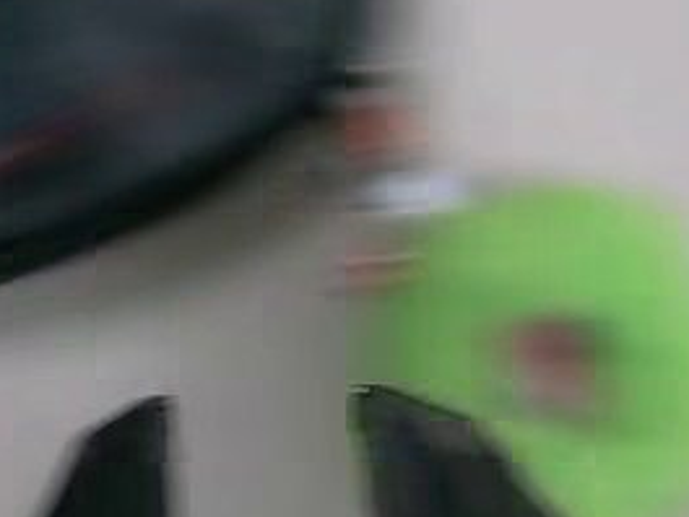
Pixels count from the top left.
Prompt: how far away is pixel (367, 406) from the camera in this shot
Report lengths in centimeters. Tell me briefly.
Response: Roughly 10.0 centimeters from the viewpoint.

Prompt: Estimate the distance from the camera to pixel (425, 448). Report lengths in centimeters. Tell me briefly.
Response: Roughly 8.7 centimeters.

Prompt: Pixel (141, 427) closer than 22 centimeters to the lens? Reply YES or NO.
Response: YES

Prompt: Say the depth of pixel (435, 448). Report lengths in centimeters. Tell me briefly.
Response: Around 8.7 centimeters.

